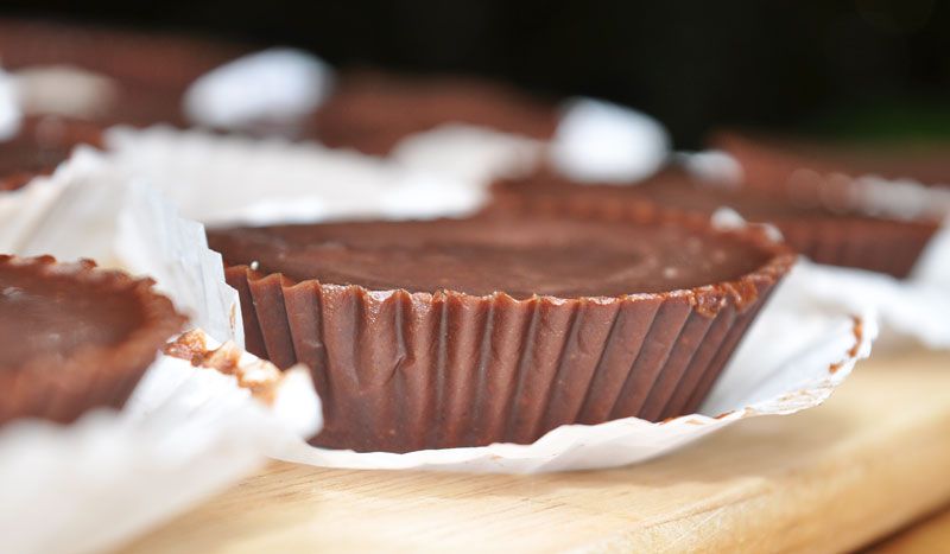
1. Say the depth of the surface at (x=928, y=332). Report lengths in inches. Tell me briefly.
Estimated at 9.9 inches.
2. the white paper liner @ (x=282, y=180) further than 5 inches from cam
Yes.
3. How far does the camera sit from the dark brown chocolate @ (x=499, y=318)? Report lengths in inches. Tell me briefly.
Roughly 7.6 inches from the viewpoint.
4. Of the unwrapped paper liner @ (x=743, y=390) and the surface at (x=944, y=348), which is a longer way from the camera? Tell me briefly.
the surface at (x=944, y=348)
